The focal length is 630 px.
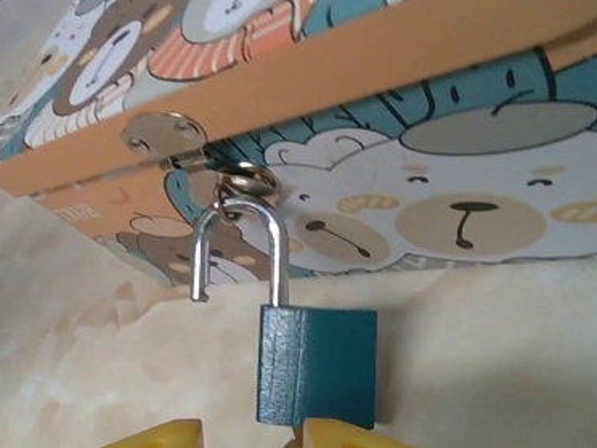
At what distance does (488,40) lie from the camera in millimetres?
84

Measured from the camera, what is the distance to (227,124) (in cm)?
11.5

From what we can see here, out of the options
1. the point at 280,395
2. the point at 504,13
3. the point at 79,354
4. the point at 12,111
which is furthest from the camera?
the point at 79,354

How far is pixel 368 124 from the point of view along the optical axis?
0.108 meters

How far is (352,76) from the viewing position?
0.096 metres

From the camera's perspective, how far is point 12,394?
0.239m

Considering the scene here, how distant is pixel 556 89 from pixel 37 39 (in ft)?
1.978

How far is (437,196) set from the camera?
0.122 metres

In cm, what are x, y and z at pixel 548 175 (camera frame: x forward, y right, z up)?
(10.9, 4.2, 0.8)

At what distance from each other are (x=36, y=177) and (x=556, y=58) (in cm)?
12.5

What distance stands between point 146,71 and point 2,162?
0.194 ft

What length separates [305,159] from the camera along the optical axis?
12.2 cm

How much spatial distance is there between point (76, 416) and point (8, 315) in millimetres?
100

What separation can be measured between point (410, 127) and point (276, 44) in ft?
0.088

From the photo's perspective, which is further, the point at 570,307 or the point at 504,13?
the point at 570,307

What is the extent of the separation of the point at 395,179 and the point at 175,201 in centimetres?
5.8

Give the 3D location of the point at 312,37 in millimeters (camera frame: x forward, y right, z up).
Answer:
(91, 2, 27)

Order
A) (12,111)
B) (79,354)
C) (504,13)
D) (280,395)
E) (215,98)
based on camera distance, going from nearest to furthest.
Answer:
(504,13) < (215,98) < (280,395) < (12,111) < (79,354)

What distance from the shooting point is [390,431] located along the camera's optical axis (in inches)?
5.19

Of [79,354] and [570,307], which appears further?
[79,354]

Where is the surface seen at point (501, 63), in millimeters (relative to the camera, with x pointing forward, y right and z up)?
(90, 28, 23)

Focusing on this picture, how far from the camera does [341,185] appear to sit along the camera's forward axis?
0.417ft

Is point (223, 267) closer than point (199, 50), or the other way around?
point (199, 50)
